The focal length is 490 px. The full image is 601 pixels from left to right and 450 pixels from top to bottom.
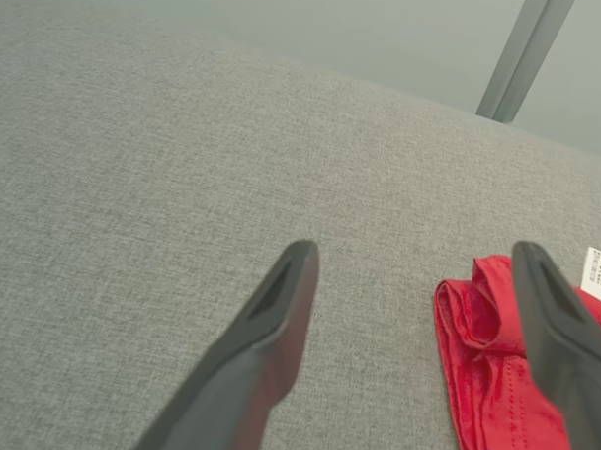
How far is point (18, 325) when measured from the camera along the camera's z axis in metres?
0.189

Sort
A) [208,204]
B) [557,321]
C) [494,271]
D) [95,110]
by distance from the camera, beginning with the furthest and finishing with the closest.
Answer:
[95,110] > [208,204] > [494,271] > [557,321]

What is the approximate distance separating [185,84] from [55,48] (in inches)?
3.22

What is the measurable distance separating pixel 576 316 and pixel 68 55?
34.1 cm

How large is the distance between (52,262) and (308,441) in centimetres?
12.3

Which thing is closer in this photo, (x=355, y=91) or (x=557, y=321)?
(x=557, y=321)

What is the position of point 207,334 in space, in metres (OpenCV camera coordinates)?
(-0.035, 0.042, 0.196)

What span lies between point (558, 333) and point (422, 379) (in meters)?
0.126

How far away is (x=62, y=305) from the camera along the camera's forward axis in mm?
196

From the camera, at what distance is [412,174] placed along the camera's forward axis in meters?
0.303

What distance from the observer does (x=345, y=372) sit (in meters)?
0.191

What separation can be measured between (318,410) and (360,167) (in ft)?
0.525

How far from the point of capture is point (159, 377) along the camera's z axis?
7.13 inches

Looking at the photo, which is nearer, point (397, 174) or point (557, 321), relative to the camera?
point (557, 321)

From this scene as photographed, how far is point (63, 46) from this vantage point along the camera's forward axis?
0.339 meters

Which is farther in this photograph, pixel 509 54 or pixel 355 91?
pixel 509 54

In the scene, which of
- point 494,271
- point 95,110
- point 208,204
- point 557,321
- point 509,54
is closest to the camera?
point 557,321

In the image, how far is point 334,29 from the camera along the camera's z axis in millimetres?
660

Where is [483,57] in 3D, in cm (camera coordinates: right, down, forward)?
(25.9, -24.0, 65.4)

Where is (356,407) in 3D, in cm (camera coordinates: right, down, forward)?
(2.1, 7.0, 18.1)

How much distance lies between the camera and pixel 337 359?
0.194m

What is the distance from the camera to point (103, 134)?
0.275 meters

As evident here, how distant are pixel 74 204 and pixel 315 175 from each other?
0.391 feet
